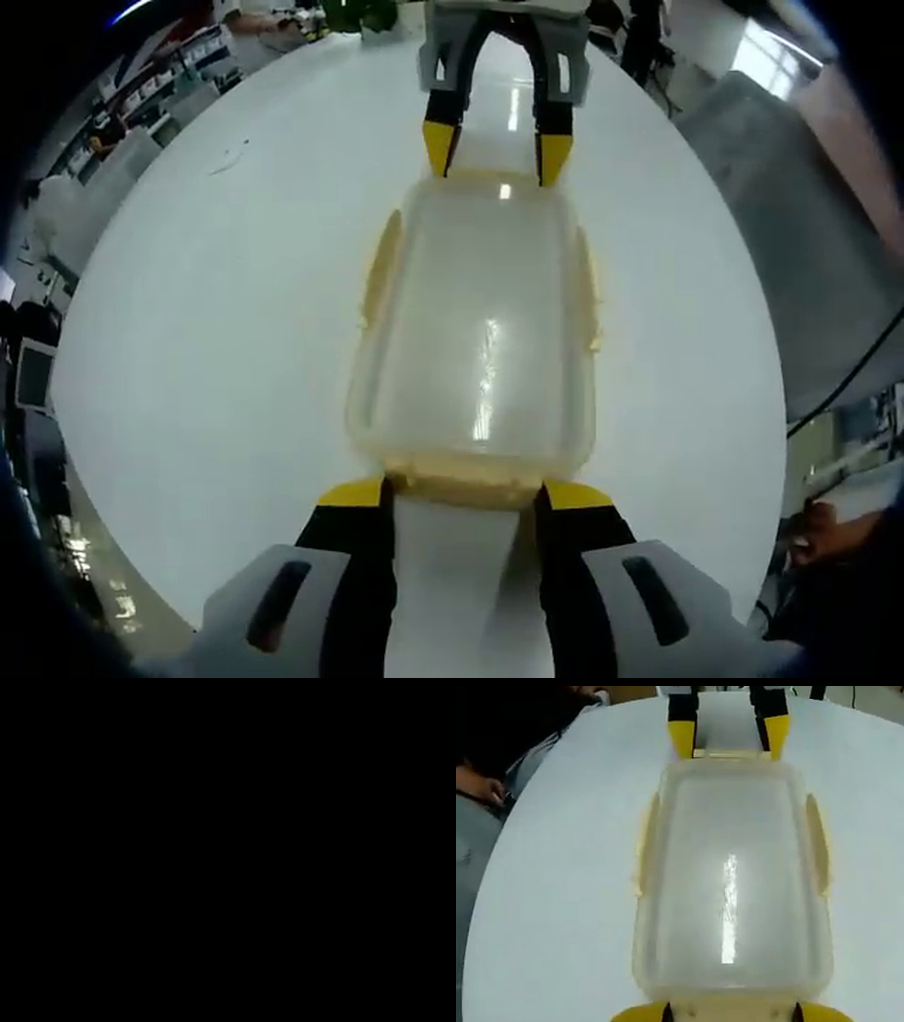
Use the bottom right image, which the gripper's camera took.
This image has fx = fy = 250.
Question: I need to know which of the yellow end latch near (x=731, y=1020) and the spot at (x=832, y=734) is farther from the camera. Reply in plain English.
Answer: Between the yellow end latch near (x=731, y=1020) and the spot at (x=832, y=734), the greater distance from the camera belongs to the spot at (x=832, y=734).

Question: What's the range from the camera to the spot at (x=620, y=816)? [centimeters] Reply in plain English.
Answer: The distance between the lens and the spot at (x=620, y=816) is 19.5 cm.

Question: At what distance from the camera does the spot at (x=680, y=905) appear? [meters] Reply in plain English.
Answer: From where the picture was taken, the spot at (x=680, y=905) is about 0.143 m away.

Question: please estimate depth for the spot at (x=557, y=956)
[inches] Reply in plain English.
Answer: The camera is separated from the spot at (x=557, y=956) by 5.6 in.

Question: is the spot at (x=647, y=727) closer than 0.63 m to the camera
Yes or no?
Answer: Yes.

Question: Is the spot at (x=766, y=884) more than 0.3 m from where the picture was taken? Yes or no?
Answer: No.

